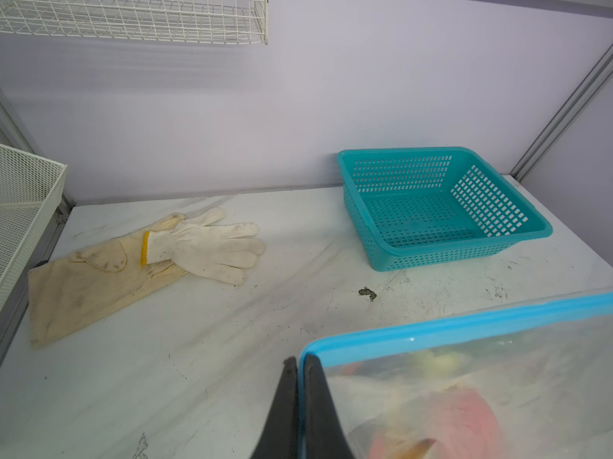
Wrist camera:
- farther from lens, the spot at pixel (374,315) or the spot at pixel (441,202): The spot at pixel (441,202)
- farther from lens, the spot at pixel (399,243) or the spot at pixel (99,83): The spot at pixel (399,243)
- farther from lens, the spot at pixel (384,171) or the spot at pixel (345,39): The spot at pixel (384,171)
- camera depth of the spot at pixel (61,119): 17 in
